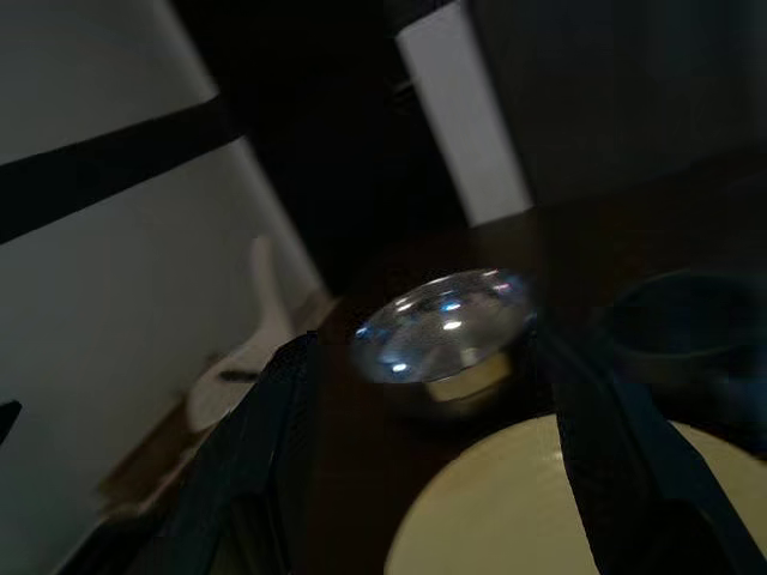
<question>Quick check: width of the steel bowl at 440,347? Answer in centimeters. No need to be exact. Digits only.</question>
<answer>13</answer>
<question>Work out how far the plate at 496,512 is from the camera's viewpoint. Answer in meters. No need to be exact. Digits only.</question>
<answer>0.28</answer>
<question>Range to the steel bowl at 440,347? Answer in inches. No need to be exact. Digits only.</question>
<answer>16</answer>
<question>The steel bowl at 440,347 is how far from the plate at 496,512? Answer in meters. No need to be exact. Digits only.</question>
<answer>0.15</answer>
